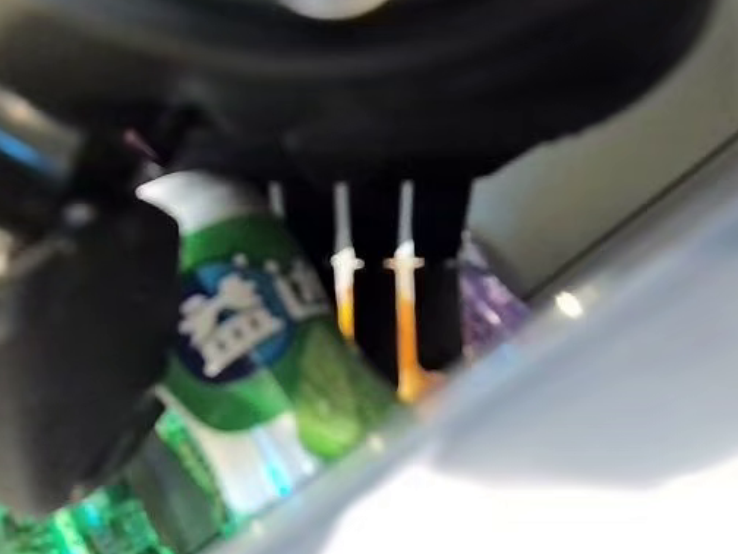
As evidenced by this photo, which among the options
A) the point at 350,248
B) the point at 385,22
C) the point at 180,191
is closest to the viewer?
the point at 385,22

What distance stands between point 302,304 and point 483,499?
0.04 metres

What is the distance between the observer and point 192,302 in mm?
72

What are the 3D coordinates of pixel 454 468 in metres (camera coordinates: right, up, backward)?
(0.013, -0.029, -0.067)

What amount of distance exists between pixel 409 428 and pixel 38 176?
0.06 metres

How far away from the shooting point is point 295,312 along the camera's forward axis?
0.08 meters

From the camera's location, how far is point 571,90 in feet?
0.20

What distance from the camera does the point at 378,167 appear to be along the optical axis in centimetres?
7.2

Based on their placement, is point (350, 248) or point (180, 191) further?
point (350, 248)

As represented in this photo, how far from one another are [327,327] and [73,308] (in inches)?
1.55

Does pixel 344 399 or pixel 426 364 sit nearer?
pixel 344 399

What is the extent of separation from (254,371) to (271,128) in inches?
1.52

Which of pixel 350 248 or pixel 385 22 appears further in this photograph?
pixel 350 248

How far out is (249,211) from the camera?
78mm

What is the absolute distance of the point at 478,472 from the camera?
0.07 meters

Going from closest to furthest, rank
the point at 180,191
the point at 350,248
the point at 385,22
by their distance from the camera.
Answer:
1. the point at 385,22
2. the point at 180,191
3. the point at 350,248

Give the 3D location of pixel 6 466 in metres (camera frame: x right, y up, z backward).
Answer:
(-0.049, -0.026, -0.059)

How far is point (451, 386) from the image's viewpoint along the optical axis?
0.241 feet

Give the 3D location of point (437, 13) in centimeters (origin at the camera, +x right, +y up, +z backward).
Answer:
(0.7, 2.9, -5.0)

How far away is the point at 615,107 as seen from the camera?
0.211 feet

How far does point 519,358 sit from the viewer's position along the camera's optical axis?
0.07m

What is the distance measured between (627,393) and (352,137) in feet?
0.17
